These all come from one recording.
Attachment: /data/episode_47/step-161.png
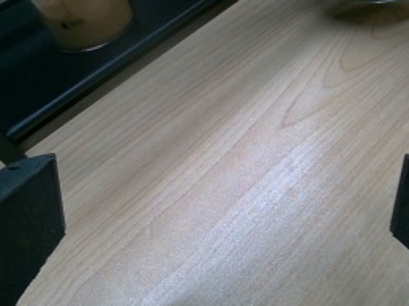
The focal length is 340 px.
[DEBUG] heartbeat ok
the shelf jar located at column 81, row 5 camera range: 17 cm
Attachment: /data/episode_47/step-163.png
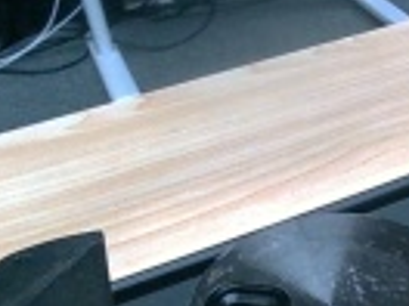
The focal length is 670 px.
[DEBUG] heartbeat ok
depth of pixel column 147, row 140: 36 cm
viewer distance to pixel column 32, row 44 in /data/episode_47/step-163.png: 201 cm
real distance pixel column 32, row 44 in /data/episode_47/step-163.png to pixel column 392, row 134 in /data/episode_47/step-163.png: 177 cm
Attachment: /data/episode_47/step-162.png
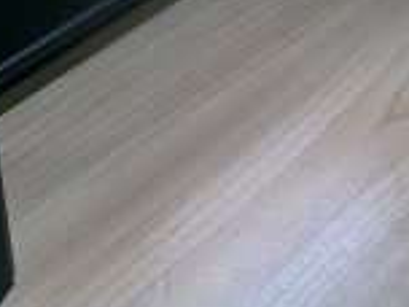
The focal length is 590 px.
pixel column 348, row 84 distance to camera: 14 cm
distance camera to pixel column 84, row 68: 17 cm
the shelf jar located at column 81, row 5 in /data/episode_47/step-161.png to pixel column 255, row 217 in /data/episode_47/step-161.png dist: 13 cm
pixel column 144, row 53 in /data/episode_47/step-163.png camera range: 196 cm
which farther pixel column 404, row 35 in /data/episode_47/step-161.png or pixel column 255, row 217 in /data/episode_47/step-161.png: pixel column 404, row 35 in /data/episode_47/step-161.png
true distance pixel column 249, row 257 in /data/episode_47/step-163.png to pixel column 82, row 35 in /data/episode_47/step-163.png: 198 cm
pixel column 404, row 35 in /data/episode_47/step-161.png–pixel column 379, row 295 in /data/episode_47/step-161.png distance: 12 cm
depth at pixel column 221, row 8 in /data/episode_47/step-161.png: 20 cm
